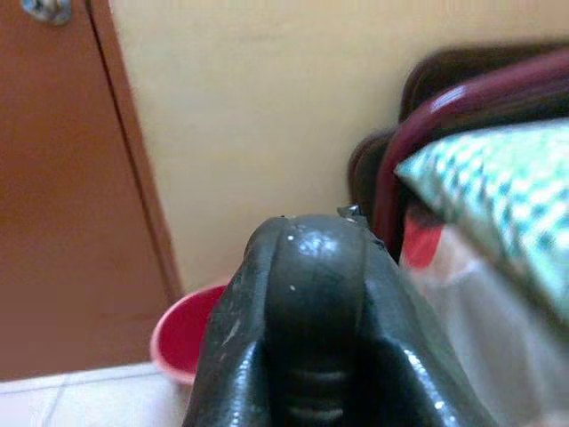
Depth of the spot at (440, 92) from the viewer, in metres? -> That's 0.629 m.
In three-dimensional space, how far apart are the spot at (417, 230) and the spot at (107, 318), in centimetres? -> Roughly 79.5 cm in a straight line.
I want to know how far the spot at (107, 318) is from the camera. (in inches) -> Estimated at 36.6 in.
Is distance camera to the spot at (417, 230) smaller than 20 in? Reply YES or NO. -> NO
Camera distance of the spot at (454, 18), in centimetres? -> About 67.1 cm.
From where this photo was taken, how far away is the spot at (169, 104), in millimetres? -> Approximately 702 mm.
